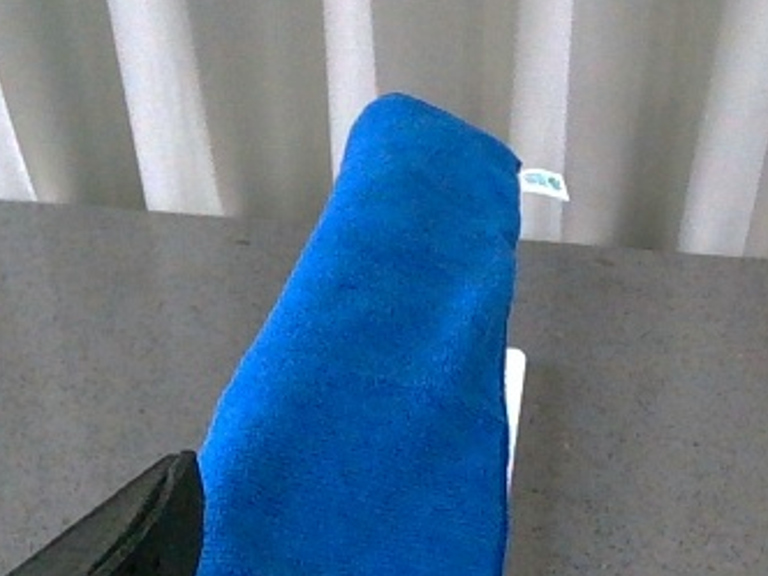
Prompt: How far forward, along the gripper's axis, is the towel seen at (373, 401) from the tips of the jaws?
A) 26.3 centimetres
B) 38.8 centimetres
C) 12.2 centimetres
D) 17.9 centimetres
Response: D)

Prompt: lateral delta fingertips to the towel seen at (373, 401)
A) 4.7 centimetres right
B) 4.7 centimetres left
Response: B)

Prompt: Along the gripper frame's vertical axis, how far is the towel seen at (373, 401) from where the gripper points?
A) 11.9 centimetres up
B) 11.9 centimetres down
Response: B)

